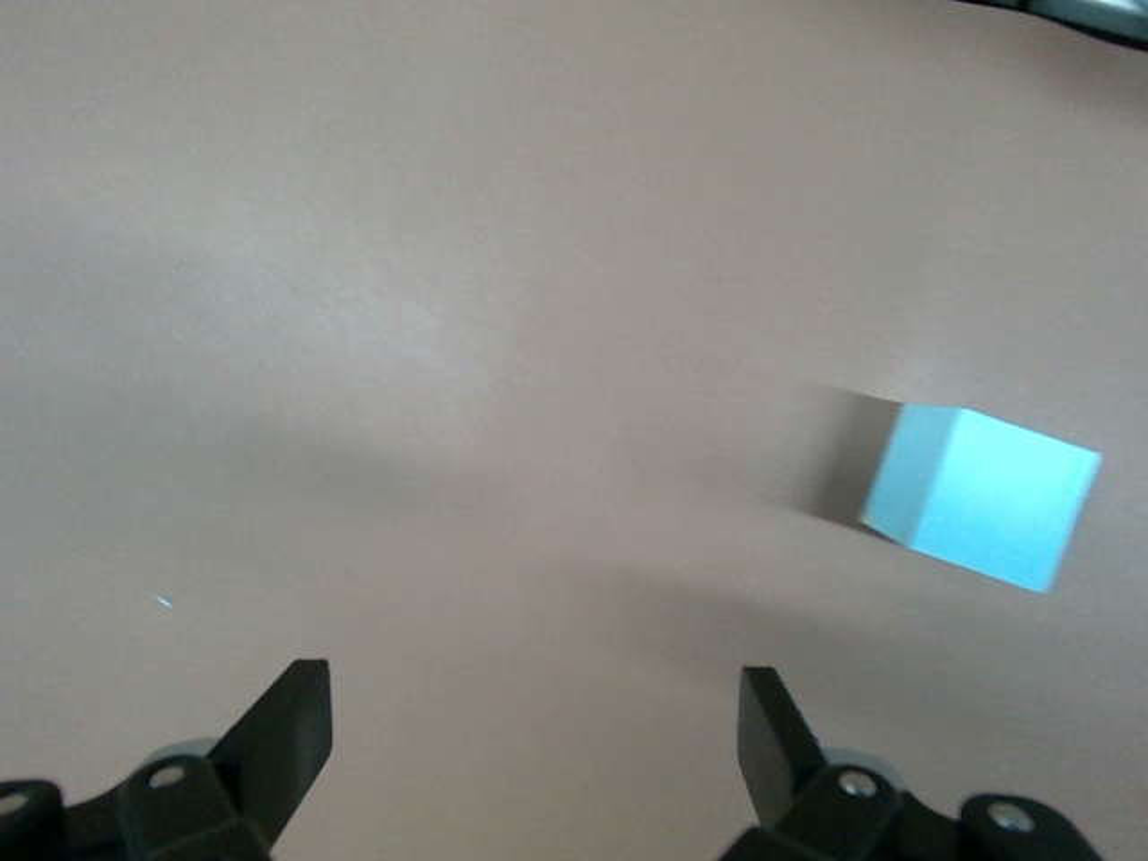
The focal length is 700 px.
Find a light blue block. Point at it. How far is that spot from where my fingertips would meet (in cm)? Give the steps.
Where the fingertips would meet: pixel (536, 701), depth ≈ 16.4 cm
Light blue block: pixel (978, 492), depth ≈ 28.0 cm
Ahead = object depth − fingertip depth = 28.0 − 16.4 = 11.6 cm
Right of the fingertips ≈ 17.2 cm
Down from the fingertips ≈ -4.0 cm
Distance = √(ahead² + right² + down²) = √(11.6² + 17.2² + (-4.0)²) = 21.1 cm
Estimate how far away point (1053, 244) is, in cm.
32.9
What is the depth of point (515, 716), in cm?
35.7
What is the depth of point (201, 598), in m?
0.36
